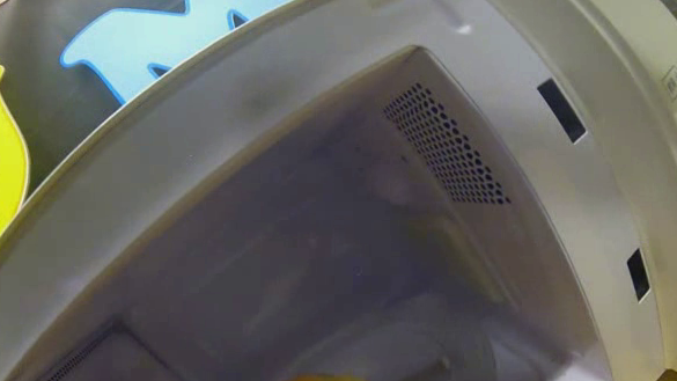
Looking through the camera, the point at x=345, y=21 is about 4.1 in away.
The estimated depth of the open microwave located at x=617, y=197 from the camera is 4.7 in.
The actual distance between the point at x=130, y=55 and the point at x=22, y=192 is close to 9.9 in.
